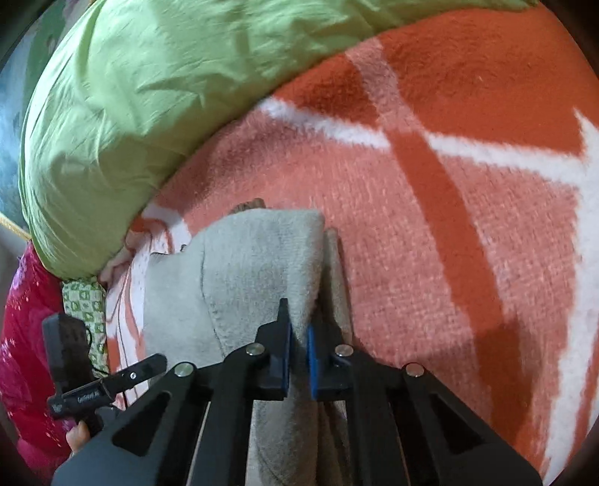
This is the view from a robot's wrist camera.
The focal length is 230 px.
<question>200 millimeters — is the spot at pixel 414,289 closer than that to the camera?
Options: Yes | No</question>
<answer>Yes</answer>
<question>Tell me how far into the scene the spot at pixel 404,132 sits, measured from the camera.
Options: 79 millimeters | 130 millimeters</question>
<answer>130 millimeters</answer>
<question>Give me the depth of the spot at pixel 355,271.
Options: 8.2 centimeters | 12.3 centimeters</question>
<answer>12.3 centimeters</answer>
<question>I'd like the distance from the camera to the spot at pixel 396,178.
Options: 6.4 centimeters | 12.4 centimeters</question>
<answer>12.4 centimeters</answer>
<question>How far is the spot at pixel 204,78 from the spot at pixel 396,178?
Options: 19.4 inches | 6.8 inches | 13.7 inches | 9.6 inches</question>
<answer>6.8 inches</answer>
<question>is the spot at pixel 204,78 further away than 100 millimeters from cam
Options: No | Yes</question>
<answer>Yes</answer>
